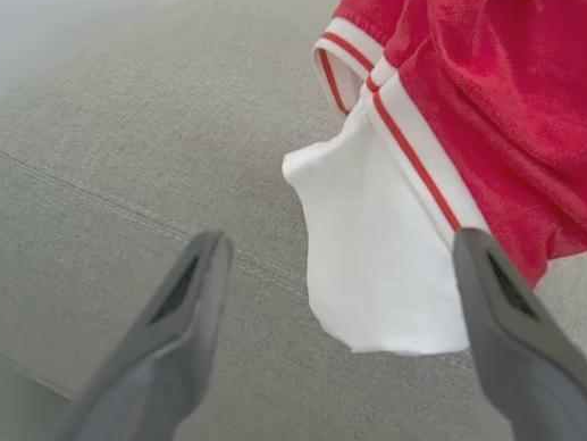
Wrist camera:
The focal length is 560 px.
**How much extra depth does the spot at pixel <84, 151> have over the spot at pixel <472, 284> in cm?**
about 30.5 centimetres

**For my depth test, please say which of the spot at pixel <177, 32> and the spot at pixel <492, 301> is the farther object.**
the spot at pixel <177, 32>

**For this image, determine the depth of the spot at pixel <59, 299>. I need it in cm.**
about 41.1 centimetres

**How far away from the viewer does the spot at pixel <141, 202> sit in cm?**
about 37.9 centimetres

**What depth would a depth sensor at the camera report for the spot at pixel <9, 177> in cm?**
about 40.4 centimetres

